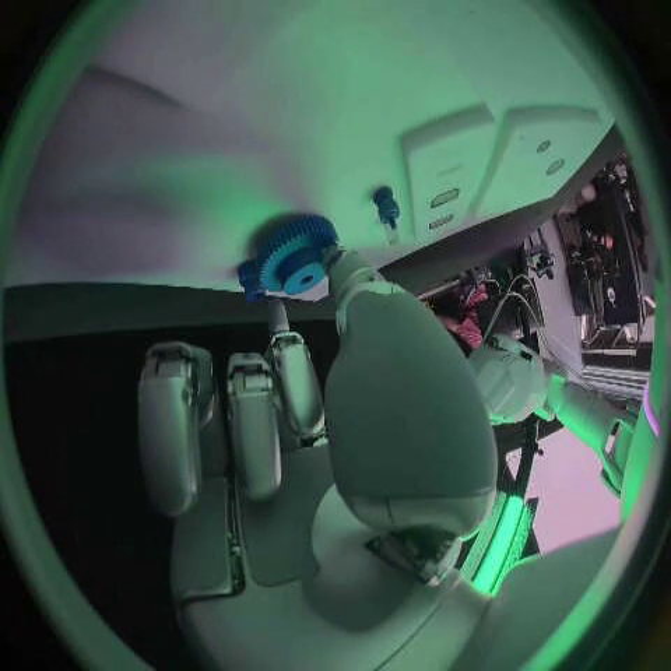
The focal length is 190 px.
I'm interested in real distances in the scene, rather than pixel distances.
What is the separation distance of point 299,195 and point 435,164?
7.7 cm

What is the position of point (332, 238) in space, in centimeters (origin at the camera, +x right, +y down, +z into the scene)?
(0.1, -5.1, 11.8)

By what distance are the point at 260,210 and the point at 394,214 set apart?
3.17 inches

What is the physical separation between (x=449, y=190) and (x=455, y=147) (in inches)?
1.59

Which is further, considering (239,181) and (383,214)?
(383,214)

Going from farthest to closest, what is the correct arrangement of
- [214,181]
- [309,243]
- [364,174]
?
[309,243], [364,174], [214,181]

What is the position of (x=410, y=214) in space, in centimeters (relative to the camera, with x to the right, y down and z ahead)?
(6.5, -7.8, 13.3)

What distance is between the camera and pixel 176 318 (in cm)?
17.8

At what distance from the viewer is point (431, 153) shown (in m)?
0.070

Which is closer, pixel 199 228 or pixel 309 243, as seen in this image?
pixel 199 228

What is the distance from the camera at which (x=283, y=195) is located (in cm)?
8.6

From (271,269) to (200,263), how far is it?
5.1cm

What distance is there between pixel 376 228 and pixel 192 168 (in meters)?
0.136

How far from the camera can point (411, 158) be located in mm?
74

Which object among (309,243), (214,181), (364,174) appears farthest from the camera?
(309,243)

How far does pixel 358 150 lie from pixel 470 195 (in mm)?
108

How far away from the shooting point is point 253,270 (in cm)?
13.1

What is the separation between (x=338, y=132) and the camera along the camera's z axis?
6.1cm

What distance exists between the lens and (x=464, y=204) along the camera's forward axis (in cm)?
12.3

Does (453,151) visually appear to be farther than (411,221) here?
No

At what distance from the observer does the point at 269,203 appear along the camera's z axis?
88 mm

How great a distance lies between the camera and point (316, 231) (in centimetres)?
10.9

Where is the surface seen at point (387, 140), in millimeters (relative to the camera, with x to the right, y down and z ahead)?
(27, -74, 69)
